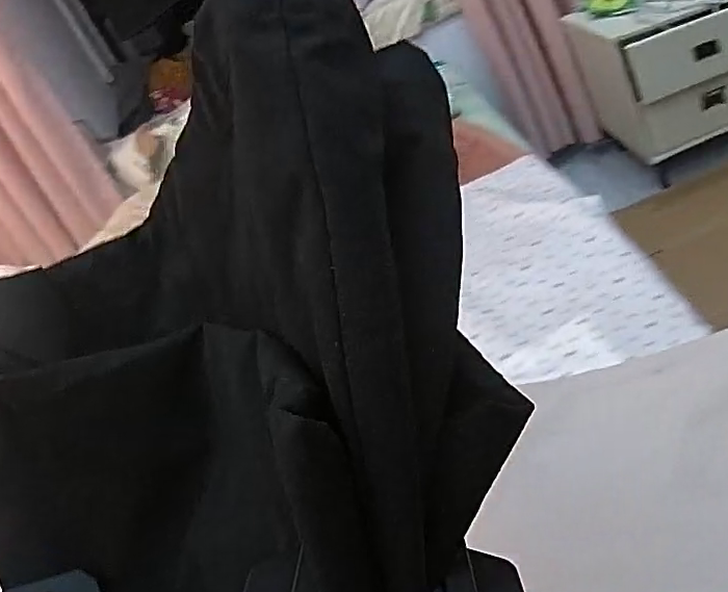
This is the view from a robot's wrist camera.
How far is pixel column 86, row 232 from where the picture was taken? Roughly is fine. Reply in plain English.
The camera is separated from pixel column 86, row 232 by 192 cm.
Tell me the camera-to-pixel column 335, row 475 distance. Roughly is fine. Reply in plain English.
In this image, the depth of pixel column 335, row 475 is roughly 8 cm.
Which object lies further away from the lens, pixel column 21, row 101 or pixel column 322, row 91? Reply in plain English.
Of pixel column 21, row 101 and pixel column 322, row 91, the one farther from the camera is pixel column 21, row 101.
